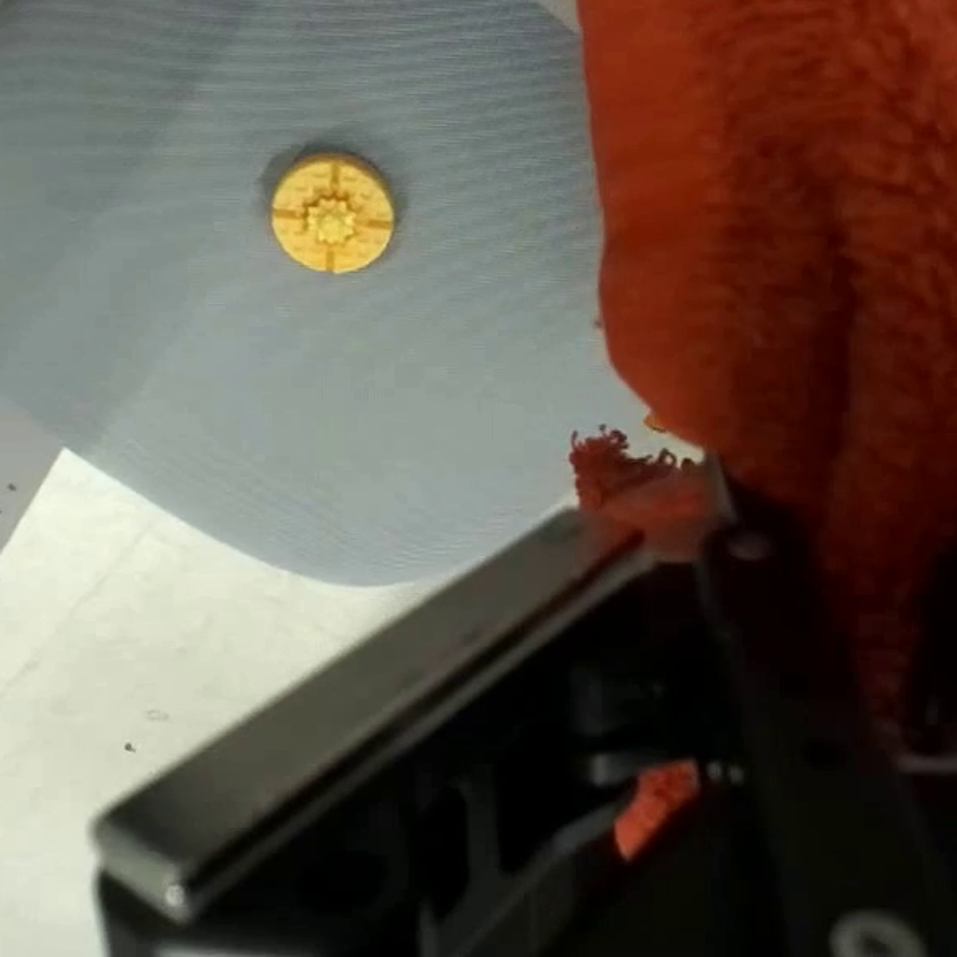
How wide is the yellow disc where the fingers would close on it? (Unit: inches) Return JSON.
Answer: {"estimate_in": 2.8}
